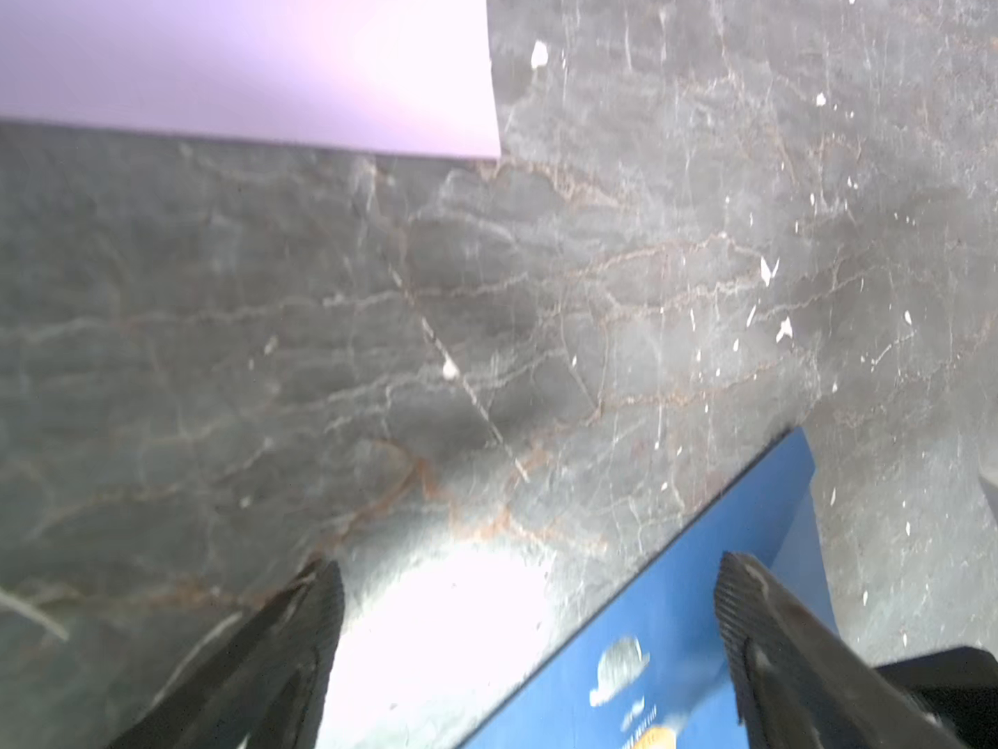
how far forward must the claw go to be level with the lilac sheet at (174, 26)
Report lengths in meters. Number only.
0.031
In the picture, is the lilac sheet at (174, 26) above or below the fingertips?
above
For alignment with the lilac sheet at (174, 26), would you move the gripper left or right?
left
